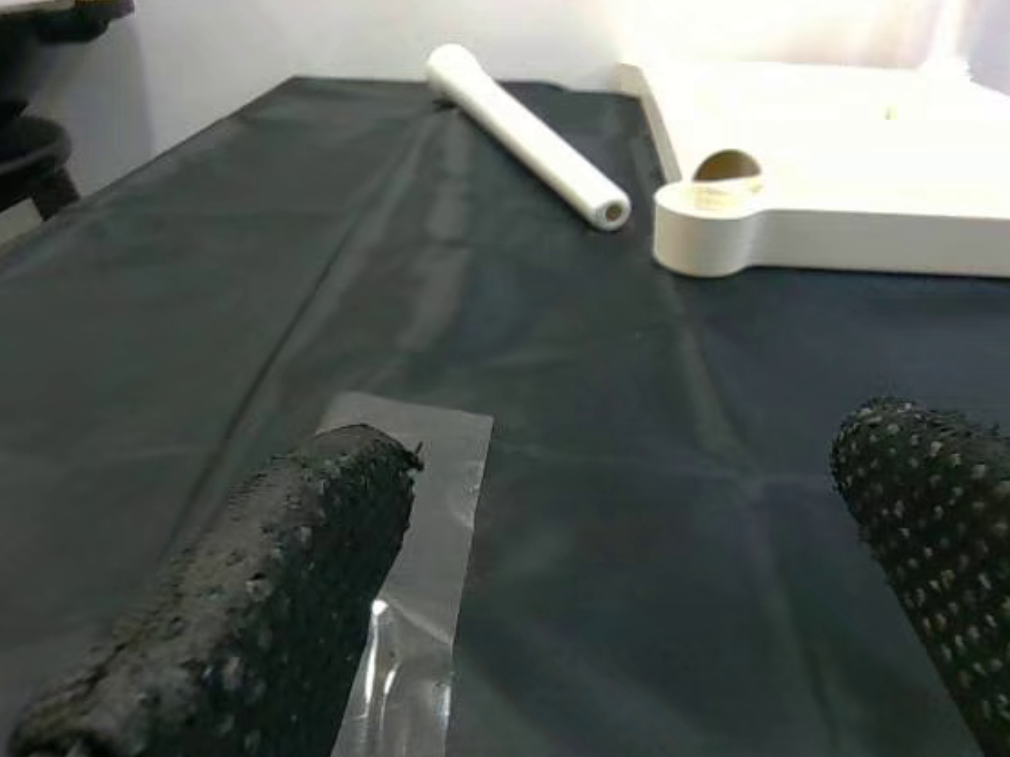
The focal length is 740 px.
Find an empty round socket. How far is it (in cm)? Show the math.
Position in the image: (725, 167)
Opposite edges: (693, 178), (762, 178)
Apparent size = 762 - 693 = 69 px
Actual size ≈ 3.9 cm
Depth = focal length × actual size / apparent size = 740 × 3.9 / 69 = 41.8 cm
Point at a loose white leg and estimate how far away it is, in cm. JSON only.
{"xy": [527, 133], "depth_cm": 50.4}
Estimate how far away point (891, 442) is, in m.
0.091
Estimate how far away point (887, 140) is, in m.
0.606
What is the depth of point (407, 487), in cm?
9.9
